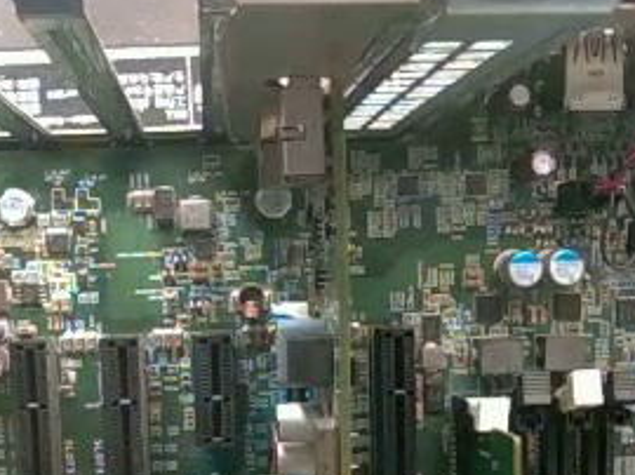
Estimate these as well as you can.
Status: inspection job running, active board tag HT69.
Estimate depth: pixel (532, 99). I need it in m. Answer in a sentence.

The z-distance from the camera to pixel (532, 99) is 0.216 m.

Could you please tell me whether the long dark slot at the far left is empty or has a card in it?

It looks empty.

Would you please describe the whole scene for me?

The photo looks down at green circuit boards crowded with small electronic components. Long dark slots line the lower part, and metal pieces and bright panels run along the top. Two round capacitors with blue and silver tops sit side by side on the right.

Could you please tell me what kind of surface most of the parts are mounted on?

They are mounted on green printed circuit boards.

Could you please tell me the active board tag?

The active board tag is HT69.

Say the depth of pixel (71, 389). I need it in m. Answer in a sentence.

The camera sees pixel (71, 389) at a depth of 0.207 m.

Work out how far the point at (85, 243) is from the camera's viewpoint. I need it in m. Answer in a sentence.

The camera sees the point at (85, 243) at a depth of 0.209 m.

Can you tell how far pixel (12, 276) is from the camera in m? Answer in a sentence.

Pixel (12, 276) has a depth from the camera of 0.207 m.

